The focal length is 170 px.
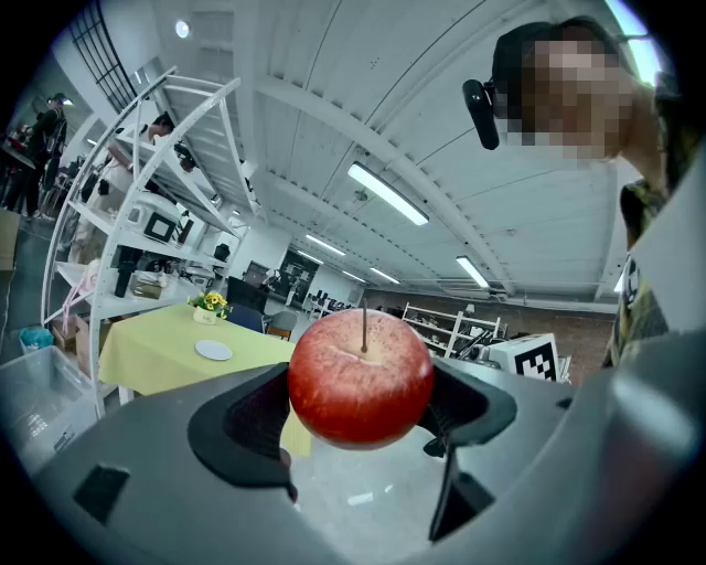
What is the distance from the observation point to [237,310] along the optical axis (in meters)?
1.175

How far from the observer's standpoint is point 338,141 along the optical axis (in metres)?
1.692

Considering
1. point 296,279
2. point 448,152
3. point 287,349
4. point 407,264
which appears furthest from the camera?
point 296,279

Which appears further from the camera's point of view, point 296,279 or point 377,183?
point 296,279

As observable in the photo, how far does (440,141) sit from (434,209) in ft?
3.485

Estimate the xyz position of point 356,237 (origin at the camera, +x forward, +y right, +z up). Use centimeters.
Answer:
(422.8, 6.2, 114.7)

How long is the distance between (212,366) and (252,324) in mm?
804

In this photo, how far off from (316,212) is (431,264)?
308.7cm

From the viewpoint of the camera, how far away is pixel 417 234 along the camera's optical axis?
300.3 centimetres

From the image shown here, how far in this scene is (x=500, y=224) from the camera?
1792 mm

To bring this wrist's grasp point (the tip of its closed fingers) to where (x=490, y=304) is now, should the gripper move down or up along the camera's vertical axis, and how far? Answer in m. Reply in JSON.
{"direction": "down", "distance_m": 0.499}

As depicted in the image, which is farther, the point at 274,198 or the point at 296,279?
the point at 296,279

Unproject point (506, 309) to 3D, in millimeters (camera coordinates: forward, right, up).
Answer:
(3072, 3555, -643)

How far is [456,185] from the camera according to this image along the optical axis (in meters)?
1.638

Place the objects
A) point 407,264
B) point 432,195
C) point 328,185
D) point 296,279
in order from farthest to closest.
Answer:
point 296,279 → point 407,264 → point 328,185 → point 432,195

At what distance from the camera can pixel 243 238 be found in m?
2.124

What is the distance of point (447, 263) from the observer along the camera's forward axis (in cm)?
354.9

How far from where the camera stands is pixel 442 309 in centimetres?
454.8

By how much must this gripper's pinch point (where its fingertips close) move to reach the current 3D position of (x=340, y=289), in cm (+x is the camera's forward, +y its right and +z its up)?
(621.3, -54.8, -23.8)

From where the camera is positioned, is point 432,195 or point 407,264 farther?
point 407,264

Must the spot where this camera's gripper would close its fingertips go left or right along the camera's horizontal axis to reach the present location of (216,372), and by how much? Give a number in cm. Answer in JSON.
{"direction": "left", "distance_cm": 48.1}

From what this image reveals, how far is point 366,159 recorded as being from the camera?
182.4cm

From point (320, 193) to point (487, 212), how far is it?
277.0 cm

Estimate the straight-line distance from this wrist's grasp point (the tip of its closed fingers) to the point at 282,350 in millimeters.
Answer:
981

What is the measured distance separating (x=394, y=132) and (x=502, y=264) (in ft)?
9.581

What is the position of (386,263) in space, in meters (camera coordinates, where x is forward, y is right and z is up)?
(5.143, 1.007, 0.592)

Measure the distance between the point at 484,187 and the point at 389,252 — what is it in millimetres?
2830
